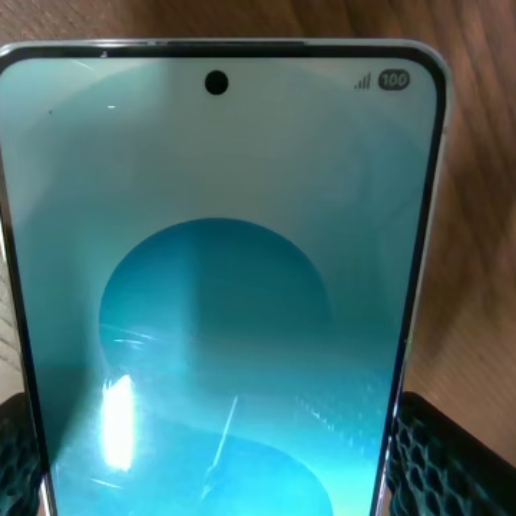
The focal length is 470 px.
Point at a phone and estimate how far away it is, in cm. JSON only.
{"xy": [212, 166], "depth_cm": 6.8}
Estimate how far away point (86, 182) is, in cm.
6.9
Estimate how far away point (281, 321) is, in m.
0.079
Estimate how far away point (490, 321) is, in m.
0.270
